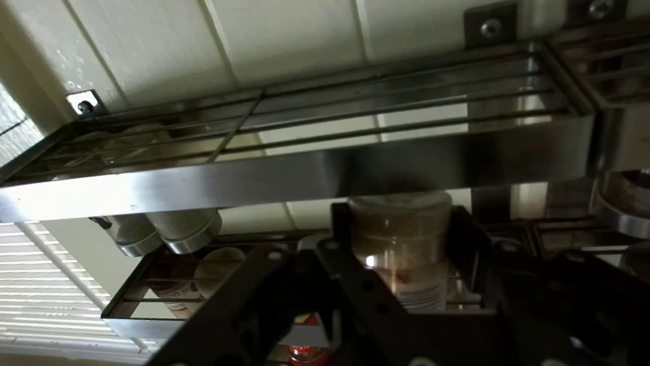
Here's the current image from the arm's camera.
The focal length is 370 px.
Estimate the distance between the camera and the lowest shelf located at (285, 178). I need it in cm. -> 17.1
How far off is the point at (193, 139) from whoever took this picture? I need it in cm. -> 20.2
Give me the direct distance from the lowest shelf located at (285, 178) to the point at (43, 16). I need it in cm. -> 18.4
Which is further into the scene, the point at (381, 269) or the point at (43, 16)? -> point at (43, 16)
Does the point at (420, 255) lie farther from the camera than the point at (198, 64)? (yes/no) -> no
How far apart, point to point, are the point at (381, 269) and the point at (193, 139)? I need it in cm. -> 12.1
Is the point at (188, 315) farther from the camera than the point at (371, 56), or is it the other way around? -> point at (188, 315)
